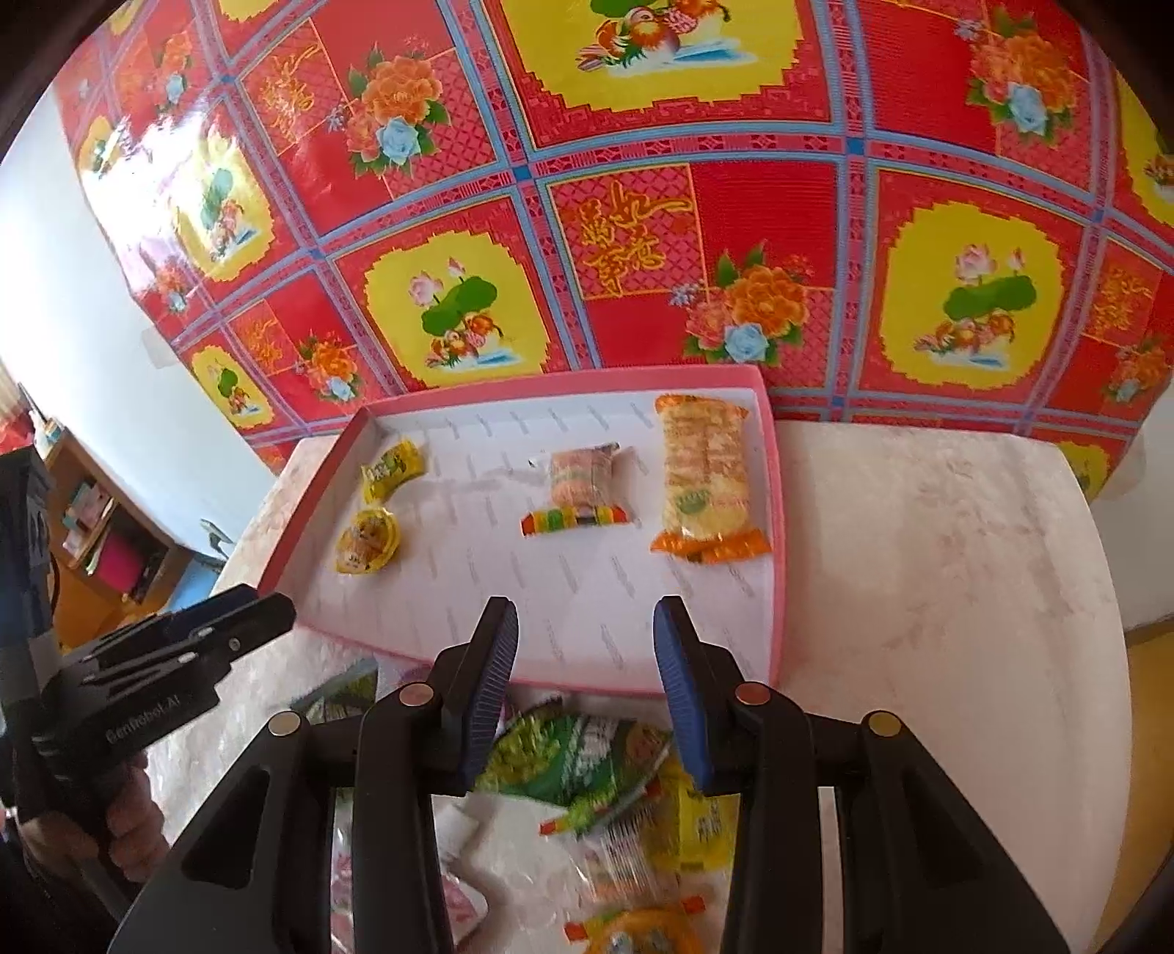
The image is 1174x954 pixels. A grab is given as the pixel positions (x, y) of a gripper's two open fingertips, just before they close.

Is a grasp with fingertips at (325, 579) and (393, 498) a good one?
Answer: No

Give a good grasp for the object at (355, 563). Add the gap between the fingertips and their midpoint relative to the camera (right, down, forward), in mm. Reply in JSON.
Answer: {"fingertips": [[338, 595], [409, 509]], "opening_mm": 70, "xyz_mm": [-128, 36, 251]}

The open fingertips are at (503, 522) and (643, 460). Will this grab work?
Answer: Yes

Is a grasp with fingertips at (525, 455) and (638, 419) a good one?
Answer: No

